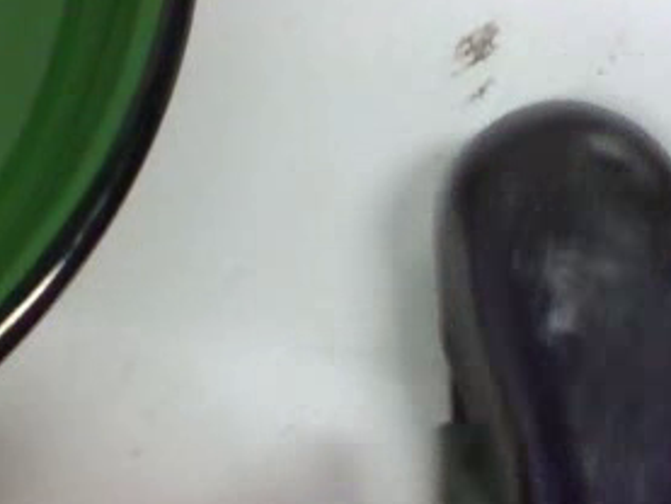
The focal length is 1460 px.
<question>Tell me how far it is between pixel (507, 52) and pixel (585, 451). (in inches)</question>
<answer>3.4 inches.</answer>
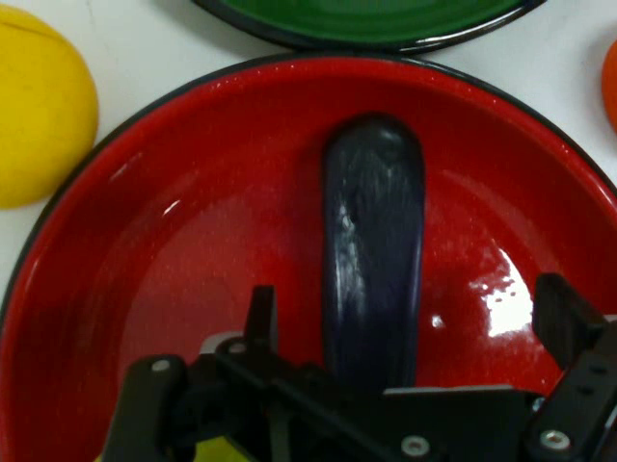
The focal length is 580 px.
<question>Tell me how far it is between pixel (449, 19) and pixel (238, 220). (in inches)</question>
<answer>4.4 inches.</answer>
